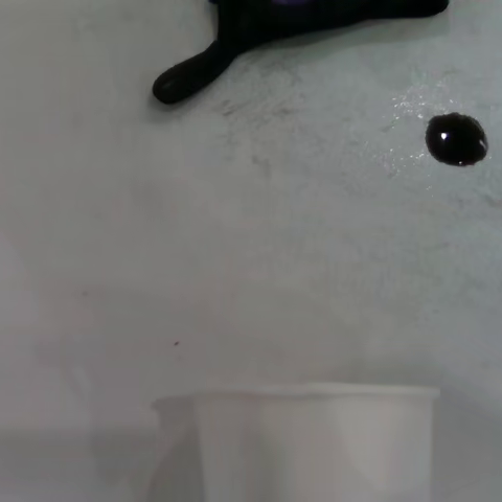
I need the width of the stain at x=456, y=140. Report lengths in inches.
1.0 in.
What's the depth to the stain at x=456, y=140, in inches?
10.5 in.
